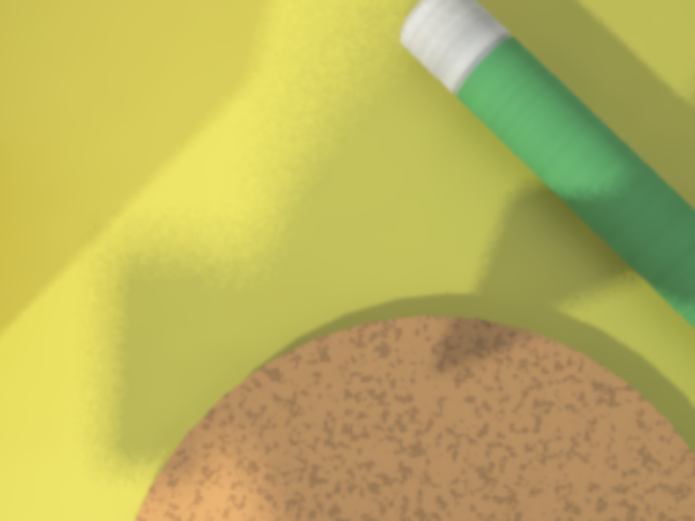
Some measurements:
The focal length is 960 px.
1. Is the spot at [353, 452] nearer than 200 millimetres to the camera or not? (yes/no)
Yes
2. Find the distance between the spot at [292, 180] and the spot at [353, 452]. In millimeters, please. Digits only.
48
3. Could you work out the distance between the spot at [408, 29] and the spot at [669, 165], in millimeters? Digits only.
52
